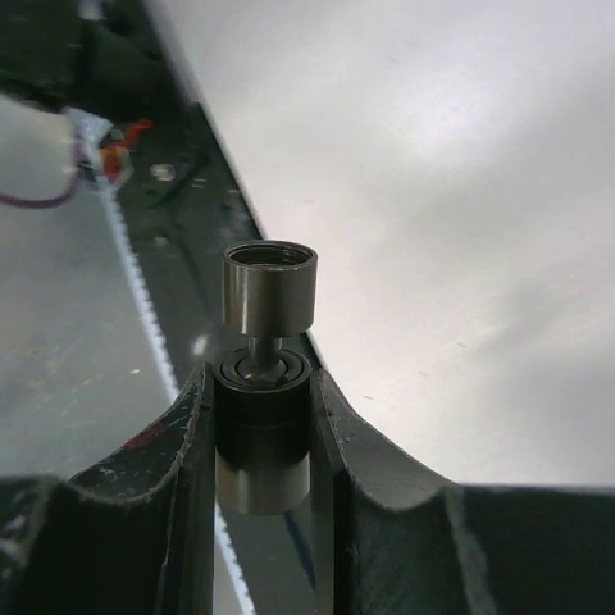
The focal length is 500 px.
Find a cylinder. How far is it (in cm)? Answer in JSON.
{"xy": [270, 276], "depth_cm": 11.6}
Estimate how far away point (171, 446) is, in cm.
8.8
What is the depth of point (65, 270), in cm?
47.4
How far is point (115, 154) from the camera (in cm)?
42.8
